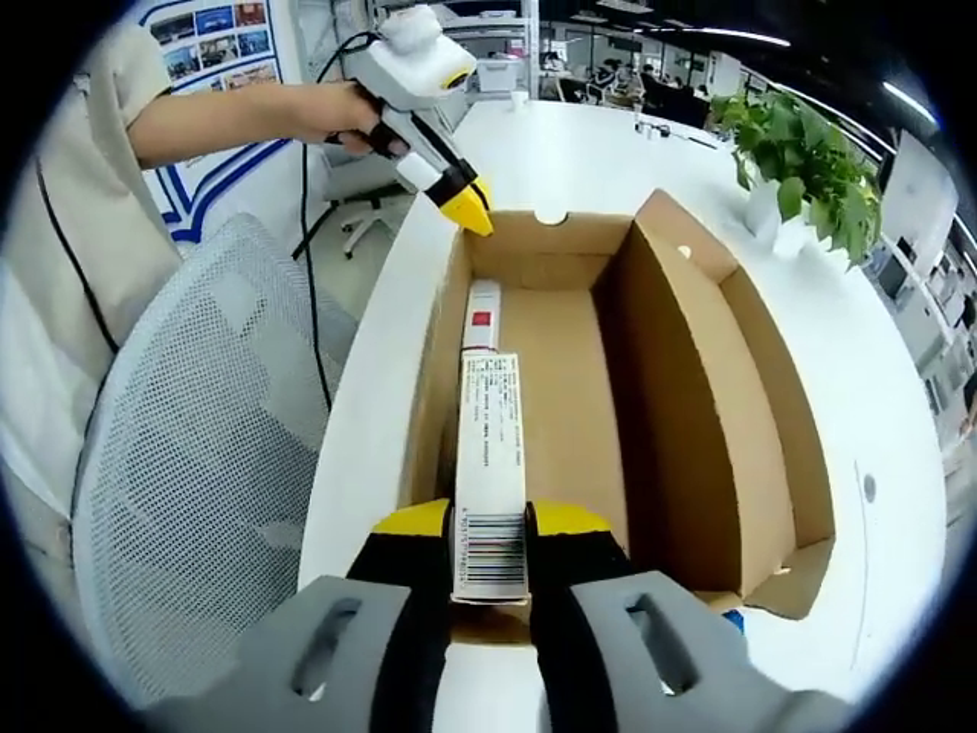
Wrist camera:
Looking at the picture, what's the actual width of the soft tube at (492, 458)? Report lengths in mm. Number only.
26

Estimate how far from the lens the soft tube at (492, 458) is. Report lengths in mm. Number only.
123

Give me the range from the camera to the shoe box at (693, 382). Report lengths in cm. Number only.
16

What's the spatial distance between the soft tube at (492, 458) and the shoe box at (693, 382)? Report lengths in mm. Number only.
128

